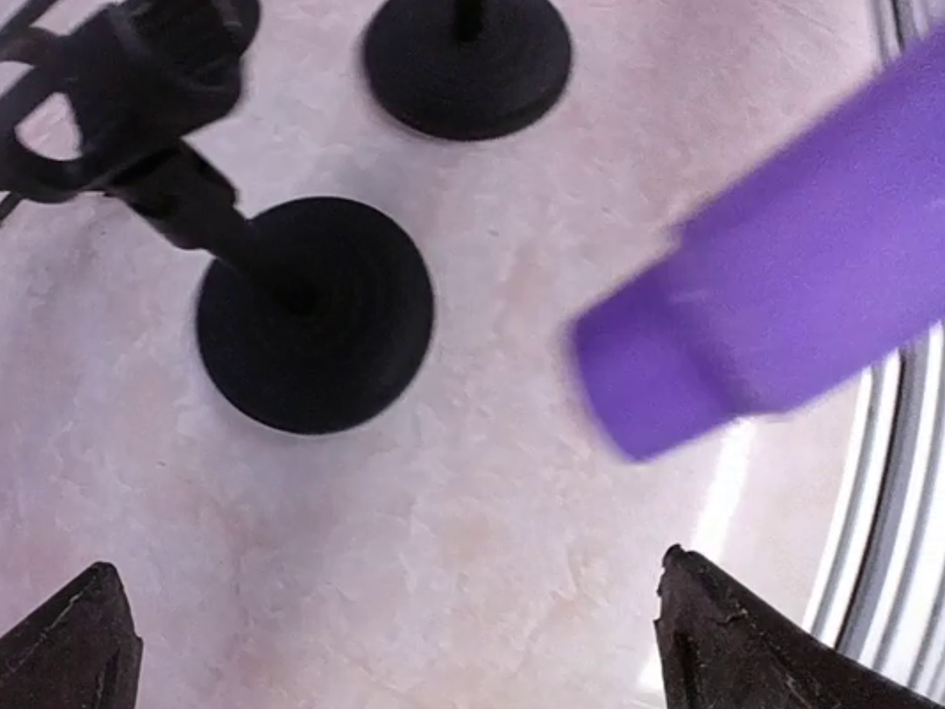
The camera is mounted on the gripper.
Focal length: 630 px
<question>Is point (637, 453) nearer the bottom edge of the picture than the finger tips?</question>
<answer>No</answer>
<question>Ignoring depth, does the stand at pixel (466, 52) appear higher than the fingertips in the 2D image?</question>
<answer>Yes</answer>
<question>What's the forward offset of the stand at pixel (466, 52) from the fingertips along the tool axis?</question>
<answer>About 26.8 cm</answer>
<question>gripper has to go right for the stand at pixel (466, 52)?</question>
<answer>Yes</answer>
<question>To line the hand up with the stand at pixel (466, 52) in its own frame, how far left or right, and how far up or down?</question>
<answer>4.1 cm right and 6.3 cm up</answer>
